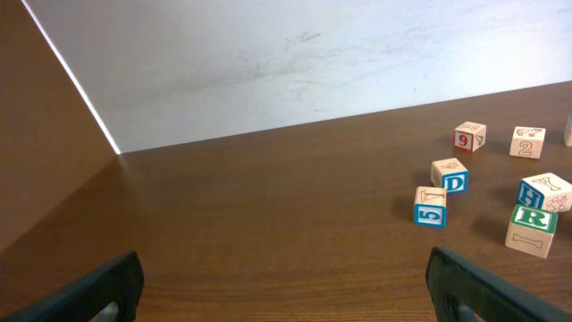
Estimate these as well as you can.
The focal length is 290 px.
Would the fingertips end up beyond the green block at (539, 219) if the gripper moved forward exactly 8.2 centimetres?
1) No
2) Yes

1) No

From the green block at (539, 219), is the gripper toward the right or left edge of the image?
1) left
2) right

1) left

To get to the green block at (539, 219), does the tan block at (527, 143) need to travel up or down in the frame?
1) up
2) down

2) down

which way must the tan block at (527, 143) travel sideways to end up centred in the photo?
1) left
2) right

1) left

